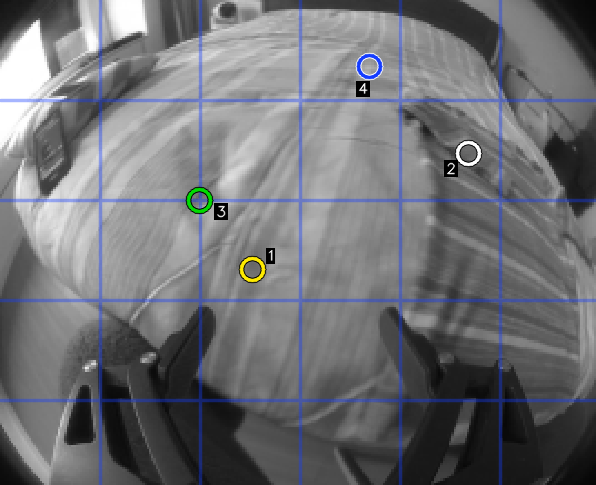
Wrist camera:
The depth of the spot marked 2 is 9 in.
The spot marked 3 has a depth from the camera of 6 in.
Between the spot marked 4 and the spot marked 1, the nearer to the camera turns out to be the spot marked 1.
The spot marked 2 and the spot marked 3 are 13 in apart.
